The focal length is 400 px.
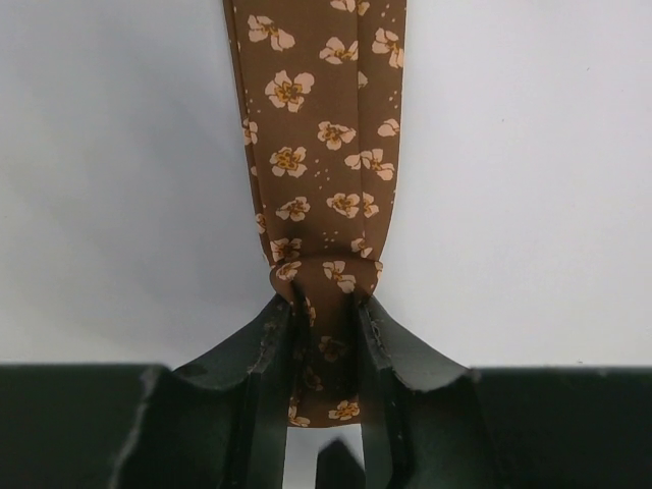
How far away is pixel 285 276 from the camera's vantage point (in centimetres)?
11.5

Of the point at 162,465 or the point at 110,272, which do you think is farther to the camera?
the point at 110,272

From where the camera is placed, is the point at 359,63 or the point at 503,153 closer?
the point at 359,63

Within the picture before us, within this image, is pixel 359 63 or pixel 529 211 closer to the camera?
pixel 359 63

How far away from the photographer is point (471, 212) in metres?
0.14

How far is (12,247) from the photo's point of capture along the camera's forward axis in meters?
0.14

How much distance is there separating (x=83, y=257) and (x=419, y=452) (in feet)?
0.45

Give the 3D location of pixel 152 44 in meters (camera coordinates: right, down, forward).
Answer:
(-0.049, -0.057, 0.110)

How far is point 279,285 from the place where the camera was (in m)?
0.12

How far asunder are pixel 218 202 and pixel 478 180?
8.8 centimetres

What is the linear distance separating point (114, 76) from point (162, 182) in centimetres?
3.3

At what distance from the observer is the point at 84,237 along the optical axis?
0.14 m

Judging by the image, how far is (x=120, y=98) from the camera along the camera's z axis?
11.6cm

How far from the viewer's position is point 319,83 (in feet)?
0.35

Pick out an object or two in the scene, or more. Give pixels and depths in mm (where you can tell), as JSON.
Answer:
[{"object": "brown tie", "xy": [321, 153]}, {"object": "pale table", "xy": [530, 204], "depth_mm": 140}]

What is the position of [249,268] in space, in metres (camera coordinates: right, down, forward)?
(-0.030, 0.008, 0.147)

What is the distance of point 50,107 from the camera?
117mm

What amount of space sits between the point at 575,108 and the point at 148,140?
13.5 centimetres
